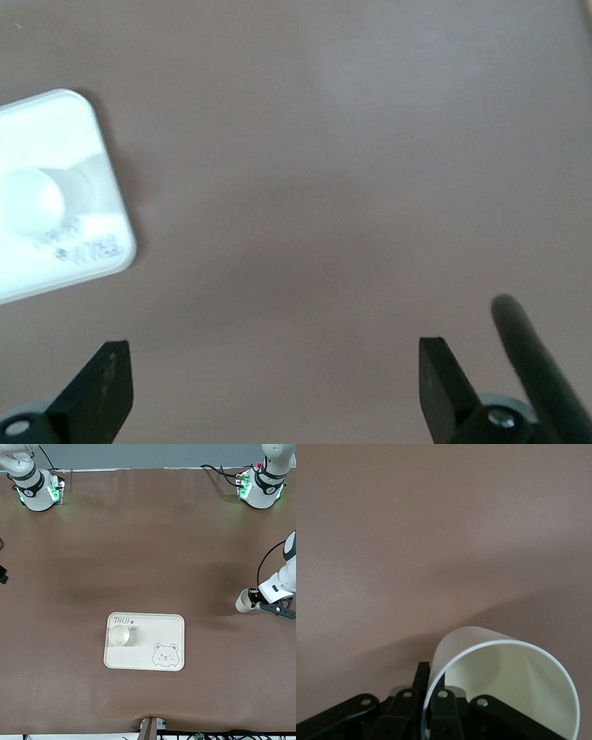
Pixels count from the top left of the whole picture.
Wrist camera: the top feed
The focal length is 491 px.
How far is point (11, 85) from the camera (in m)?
0.571
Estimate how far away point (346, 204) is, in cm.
55.9
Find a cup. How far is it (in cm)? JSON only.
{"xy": [32, 199], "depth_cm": 50.9}
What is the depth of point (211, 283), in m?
0.580
